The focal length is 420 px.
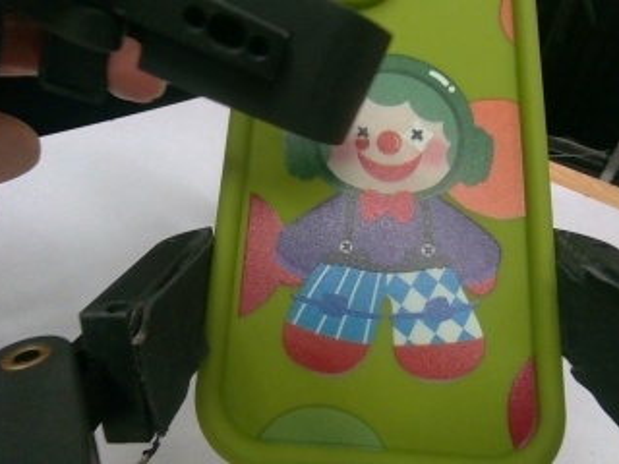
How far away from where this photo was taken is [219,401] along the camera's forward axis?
81 millimetres

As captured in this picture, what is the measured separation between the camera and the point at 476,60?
0.092 m

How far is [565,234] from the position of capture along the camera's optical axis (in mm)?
81

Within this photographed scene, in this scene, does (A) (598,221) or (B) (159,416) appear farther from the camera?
(A) (598,221)

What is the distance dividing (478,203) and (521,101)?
25 millimetres

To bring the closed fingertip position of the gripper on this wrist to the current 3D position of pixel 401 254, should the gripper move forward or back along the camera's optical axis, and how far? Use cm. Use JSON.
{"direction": "back", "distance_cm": 2.8}

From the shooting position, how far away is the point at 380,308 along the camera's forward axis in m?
0.081

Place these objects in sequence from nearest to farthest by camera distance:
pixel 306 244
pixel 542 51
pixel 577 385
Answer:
pixel 306 244, pixel 577 385, pixel 542 51

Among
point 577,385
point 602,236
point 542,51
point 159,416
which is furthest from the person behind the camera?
point 542,51

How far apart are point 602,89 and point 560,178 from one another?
1.789 m

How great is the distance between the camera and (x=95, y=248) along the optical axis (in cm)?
28.3

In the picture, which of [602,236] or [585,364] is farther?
[602,236]

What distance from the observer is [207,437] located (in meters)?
0.080

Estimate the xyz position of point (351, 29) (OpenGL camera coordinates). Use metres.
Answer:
(0.007, 0.033, -0.068)

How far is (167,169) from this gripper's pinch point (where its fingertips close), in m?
0.295

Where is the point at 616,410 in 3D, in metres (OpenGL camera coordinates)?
(0.049, -0.028, -0.063)

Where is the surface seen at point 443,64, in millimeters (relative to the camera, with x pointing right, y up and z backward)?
(30, 38, -93)

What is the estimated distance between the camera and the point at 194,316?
0.079m

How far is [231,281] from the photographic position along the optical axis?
0.086 metres

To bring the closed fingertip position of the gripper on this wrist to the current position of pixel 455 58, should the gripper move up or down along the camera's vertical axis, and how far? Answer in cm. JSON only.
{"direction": "up", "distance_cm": 4.5}

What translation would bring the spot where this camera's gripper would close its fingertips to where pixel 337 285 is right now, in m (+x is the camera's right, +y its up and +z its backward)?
(-0.010, -0.004, 0.028)

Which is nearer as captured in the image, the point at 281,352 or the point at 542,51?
the point at 281,352

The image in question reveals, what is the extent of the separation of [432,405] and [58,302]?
237 millimetres

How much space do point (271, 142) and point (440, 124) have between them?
0.037 metres

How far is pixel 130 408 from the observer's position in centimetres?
6.2

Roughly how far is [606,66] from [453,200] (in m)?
2.205

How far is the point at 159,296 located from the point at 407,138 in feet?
0.191
